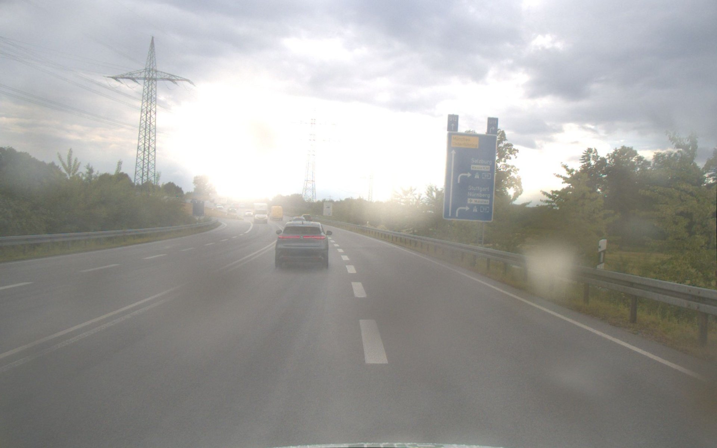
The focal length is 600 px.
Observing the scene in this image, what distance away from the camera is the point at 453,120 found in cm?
3316

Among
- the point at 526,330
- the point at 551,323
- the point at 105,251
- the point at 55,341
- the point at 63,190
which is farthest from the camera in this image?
the point at 63,190

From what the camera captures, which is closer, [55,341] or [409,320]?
[55,341]

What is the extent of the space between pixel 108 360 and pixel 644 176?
17446 mm

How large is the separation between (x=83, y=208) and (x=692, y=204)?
34.4m

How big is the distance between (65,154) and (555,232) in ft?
112

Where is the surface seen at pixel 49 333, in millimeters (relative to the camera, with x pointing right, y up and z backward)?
(-4266, -1458, -8168)

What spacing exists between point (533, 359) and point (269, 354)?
120 inches

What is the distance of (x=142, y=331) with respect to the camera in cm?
834

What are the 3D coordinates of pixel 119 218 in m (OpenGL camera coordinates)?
(-18.47, 0.15, -45.50)

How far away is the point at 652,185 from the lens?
19615 millimetres

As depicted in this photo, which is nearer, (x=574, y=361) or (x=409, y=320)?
(x=574, y=361)

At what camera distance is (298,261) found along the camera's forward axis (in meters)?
18.6

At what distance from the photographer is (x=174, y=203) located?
6262 centimetres

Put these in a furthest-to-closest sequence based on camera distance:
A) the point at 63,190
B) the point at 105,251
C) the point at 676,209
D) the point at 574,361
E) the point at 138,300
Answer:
the point at 63,190 → the point at 105,251 → the point at 676,209 → the point at 138,300 → the point at 574,361

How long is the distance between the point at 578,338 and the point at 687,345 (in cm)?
133

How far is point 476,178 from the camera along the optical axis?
33.3 metres

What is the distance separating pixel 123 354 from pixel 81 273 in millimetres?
11400

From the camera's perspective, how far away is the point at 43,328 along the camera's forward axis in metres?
8.64

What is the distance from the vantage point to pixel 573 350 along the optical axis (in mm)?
7371

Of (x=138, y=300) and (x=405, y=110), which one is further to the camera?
(x=405, y=110)

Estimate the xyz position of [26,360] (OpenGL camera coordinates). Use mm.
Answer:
(-3688, -1454, -6581)

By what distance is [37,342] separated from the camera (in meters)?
7.53
